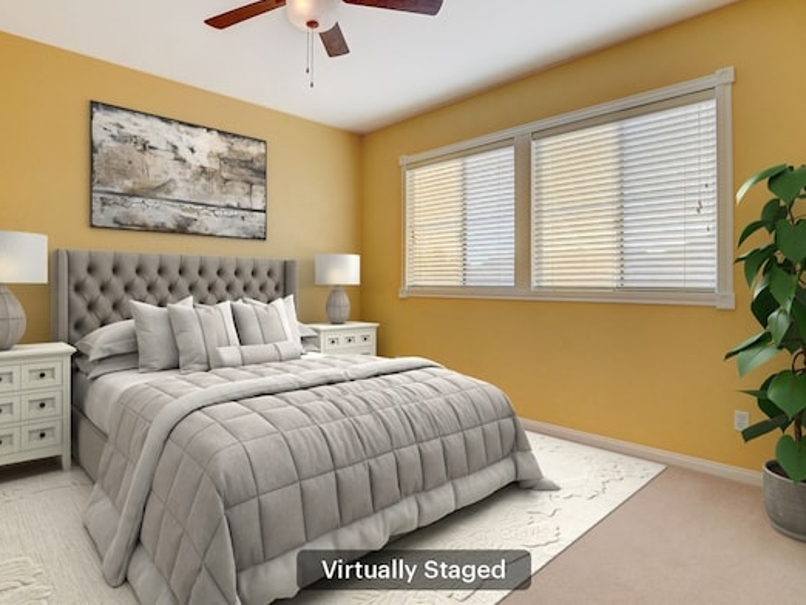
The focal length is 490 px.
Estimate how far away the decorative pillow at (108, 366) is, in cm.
305.5
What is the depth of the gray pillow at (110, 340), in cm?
309.4
